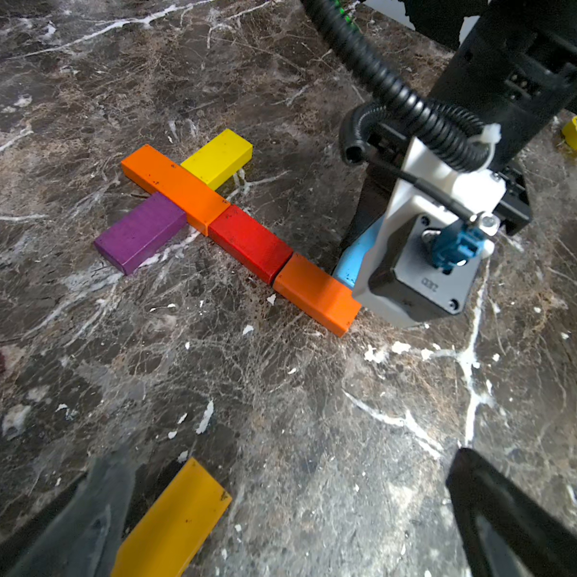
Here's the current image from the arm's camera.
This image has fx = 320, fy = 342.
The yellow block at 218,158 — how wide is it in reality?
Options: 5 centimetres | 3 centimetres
3 centimetres
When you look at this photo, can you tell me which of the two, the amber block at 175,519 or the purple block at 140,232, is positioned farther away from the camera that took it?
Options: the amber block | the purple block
the purple block
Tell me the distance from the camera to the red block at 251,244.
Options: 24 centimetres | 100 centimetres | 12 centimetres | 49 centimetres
24 centimetres
